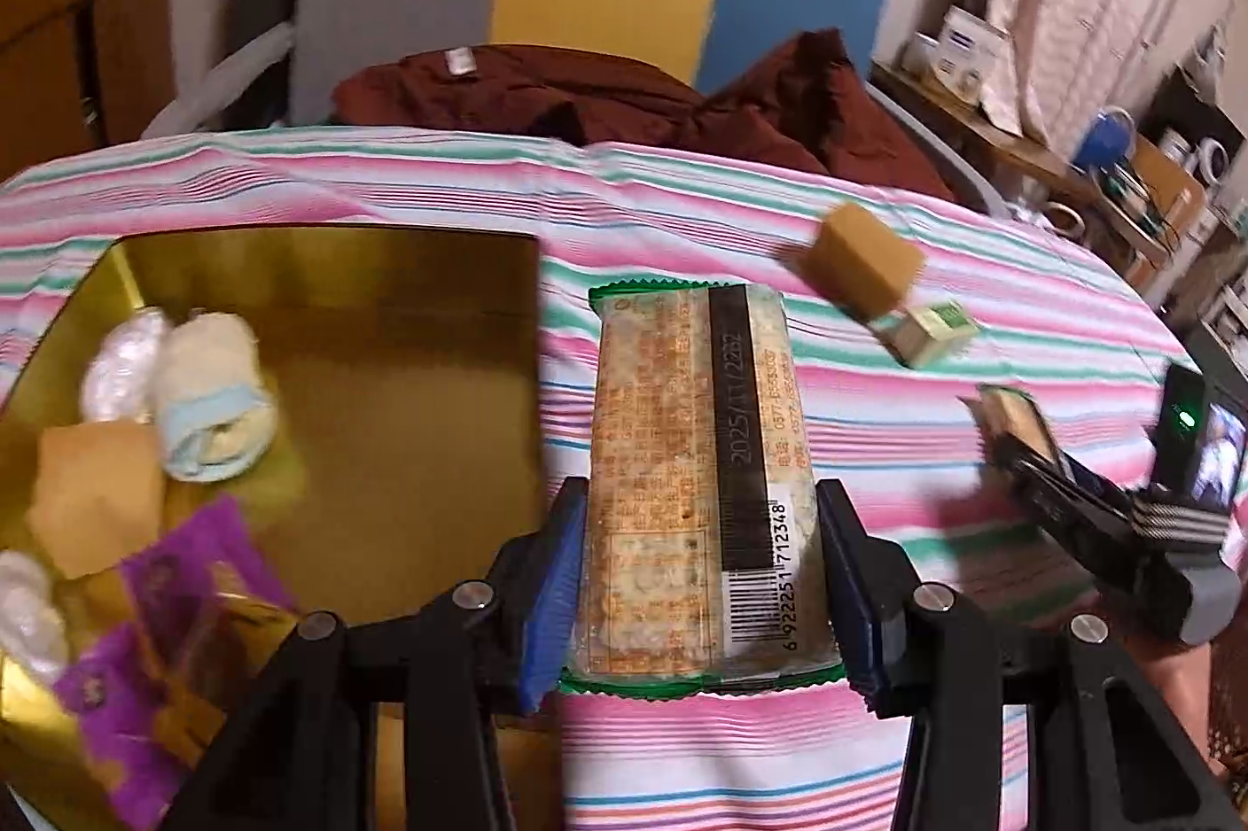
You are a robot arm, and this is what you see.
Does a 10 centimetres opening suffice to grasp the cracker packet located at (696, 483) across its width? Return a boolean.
True
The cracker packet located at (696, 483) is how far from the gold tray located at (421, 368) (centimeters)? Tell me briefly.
That's roughly 19 centimetres.
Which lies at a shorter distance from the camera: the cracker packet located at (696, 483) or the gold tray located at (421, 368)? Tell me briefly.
The cracker packet, I think.
